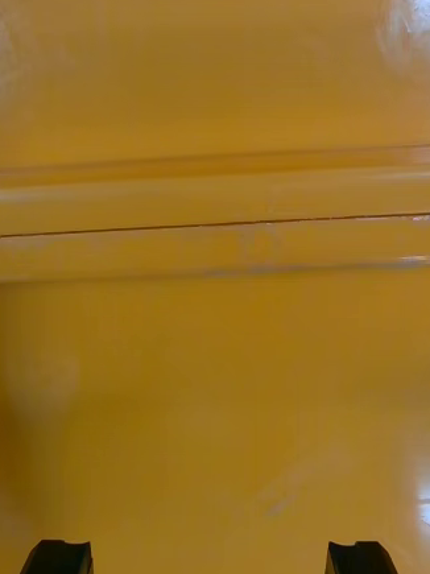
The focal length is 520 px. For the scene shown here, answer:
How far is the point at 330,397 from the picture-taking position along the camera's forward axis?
251mm

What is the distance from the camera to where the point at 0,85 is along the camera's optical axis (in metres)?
0.218

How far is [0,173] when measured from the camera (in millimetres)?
226

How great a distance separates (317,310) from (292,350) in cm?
2.2

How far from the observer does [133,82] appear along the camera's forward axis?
216mm

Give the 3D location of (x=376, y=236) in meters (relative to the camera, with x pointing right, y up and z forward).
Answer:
(0.051, 0.016, 0.166)

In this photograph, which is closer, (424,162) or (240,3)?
(424,162)

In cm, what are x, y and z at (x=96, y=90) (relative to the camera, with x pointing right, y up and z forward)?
(-4.9, 8.1, 21.7)

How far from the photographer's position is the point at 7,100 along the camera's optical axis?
8.64 inches

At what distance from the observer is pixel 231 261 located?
0.556 feet

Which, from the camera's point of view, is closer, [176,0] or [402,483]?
[176,0]

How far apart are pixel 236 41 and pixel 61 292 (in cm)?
13.2

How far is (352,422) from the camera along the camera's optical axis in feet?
0.832

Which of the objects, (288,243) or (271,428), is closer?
(288,243)

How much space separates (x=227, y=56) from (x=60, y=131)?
7.6 cm

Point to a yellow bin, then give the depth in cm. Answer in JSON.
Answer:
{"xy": [224, 412], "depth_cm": 25.4}

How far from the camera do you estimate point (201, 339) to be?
244 millimetres
